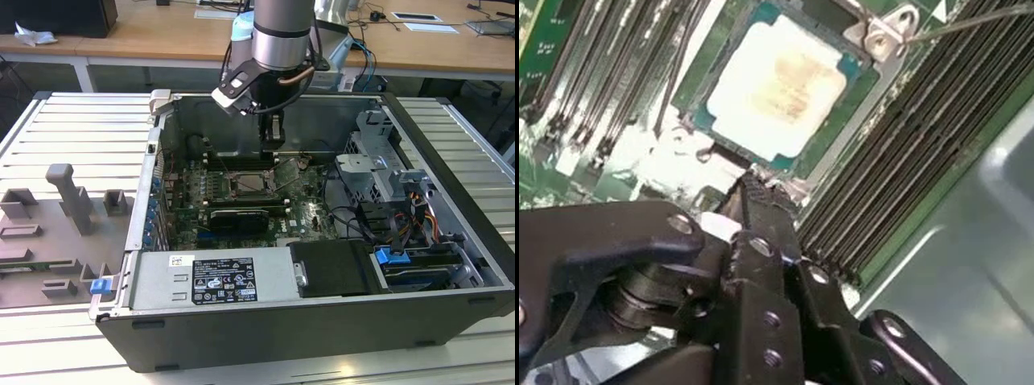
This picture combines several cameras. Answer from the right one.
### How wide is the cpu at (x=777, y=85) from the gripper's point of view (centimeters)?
4.2 centimeters or so.

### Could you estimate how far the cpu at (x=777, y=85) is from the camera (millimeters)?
Approximately 202 millimeters.

